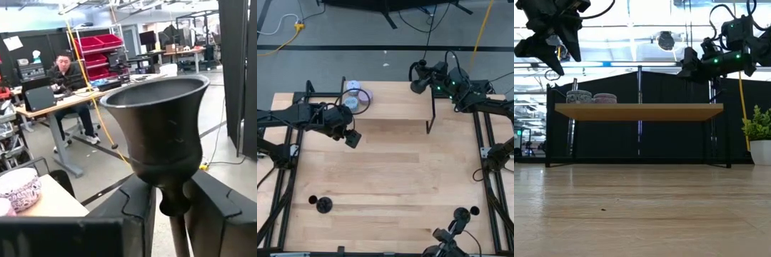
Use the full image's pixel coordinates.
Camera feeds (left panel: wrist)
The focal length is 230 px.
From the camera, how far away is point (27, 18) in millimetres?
4707

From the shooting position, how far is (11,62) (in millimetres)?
4545

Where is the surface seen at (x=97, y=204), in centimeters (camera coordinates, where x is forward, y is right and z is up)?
(188.8, -24.8, -61.7)

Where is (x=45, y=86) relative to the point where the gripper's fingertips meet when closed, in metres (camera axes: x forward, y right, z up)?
(2.005, -0.757, 0.399)

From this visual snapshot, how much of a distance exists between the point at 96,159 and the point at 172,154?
267.2 cm

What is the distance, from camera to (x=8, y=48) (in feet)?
14.719

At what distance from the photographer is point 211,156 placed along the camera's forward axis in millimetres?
2268

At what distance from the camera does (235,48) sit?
79.53 inches

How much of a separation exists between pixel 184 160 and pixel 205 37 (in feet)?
19.230

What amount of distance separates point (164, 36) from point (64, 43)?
7.187 feet

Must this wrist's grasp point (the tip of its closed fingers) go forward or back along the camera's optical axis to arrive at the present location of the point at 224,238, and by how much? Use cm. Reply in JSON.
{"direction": "back", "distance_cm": 5.1}

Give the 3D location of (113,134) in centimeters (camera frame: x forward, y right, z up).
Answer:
(329.7, -21.0, -8.6)

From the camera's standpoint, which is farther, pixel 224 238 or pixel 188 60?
pixel 188 60

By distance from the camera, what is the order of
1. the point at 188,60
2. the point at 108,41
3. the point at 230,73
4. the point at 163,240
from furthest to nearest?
the point at 188,60
the point at 108,41
the point at 230,73
the point at 163,240

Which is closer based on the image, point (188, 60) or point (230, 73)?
point (230, 73)

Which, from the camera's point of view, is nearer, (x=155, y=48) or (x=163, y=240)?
(x=163, y=240)

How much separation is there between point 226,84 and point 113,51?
320.5cm

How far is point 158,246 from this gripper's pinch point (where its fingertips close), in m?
1.495

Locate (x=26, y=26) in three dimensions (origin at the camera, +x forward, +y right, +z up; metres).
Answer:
(4.698, -2.029, 2.040)

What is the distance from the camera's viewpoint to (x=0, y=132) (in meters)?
1.996

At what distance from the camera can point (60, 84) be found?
8.369 feet

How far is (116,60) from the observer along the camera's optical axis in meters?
4.862

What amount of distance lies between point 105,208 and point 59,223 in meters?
0.028

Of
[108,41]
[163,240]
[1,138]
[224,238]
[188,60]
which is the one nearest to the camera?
[224,238]

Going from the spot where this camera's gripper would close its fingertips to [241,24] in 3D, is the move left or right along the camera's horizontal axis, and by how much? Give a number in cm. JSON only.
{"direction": "right", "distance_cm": 93.1}

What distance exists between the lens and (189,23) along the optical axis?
513.7 centimetres

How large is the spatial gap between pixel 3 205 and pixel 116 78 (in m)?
2.630
